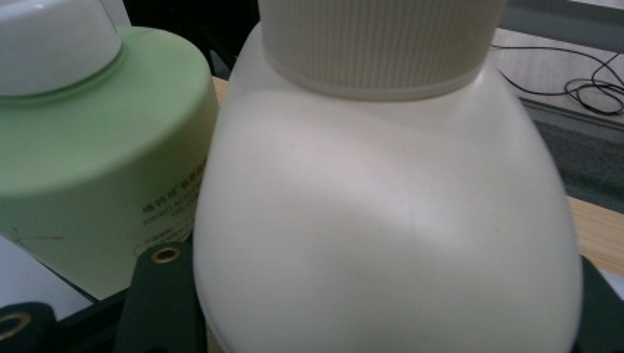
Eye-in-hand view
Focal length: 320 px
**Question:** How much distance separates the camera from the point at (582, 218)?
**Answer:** 29.6cm

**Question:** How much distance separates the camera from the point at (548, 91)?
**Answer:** 142.2cm

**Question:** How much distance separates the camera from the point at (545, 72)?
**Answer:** 151.8cm

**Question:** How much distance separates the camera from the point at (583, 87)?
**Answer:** 143.9cm

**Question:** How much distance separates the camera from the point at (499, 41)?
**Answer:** 170.5cm

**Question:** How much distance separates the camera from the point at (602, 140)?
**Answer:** 122.9cm

